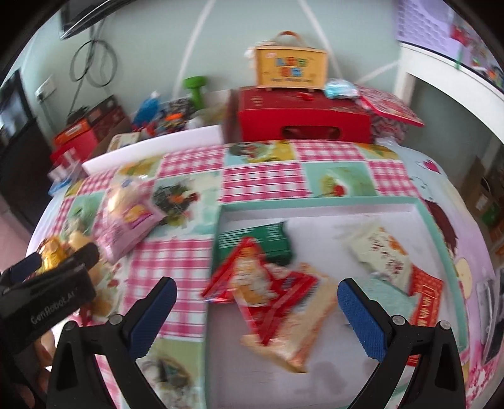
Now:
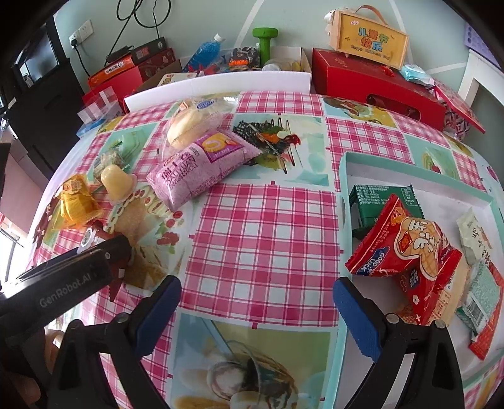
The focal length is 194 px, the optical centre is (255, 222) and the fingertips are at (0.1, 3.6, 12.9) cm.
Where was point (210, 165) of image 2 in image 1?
[131, 231]
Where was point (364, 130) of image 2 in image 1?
[258, 172]
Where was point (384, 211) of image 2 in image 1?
[233, 253]
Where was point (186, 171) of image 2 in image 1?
[117, 237]
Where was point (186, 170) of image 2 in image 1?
[117, 237]
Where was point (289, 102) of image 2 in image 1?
[199, 159]
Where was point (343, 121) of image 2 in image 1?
[239, 169]
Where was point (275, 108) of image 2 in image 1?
[186, 169]
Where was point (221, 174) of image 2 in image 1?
[141, 235]
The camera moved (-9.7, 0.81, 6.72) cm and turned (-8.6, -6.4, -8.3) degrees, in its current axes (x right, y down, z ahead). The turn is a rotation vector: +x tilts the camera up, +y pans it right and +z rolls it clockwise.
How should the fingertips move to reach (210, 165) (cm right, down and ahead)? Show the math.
In image 1: (131, 231)
Lens distortion: too large to triangulate
Estimated depth ≈ 17.1 cm
Right of the camera ≈ -4.2 cm
Down from the camera ≈ -5.3 cm
From the fingertips = (right, down, depth) - fingertips = (-4.2, -5.3, 17.1) - (0.1, 3.6, 12.9) = (-4.3, -8.9, 4.2) cm
Would the fingertips close on that exact spot? no
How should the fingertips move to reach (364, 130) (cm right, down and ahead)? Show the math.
In image 1: (258, 172)
Lens distortion: too large to triangulate
Estimated depth ≈ 21.2 cm
Right of the camera ≈ 14.8 cm
Down from the camera ≈ -12.5 cm
From the fingertips = (right, down, depth) - fingertips = (14.8, -12.5, 21.2) - (0.1, 3.6, 12.9) = (14.7, -16.1, 8.3) cm
Would the fingertips close on that exact spot? no
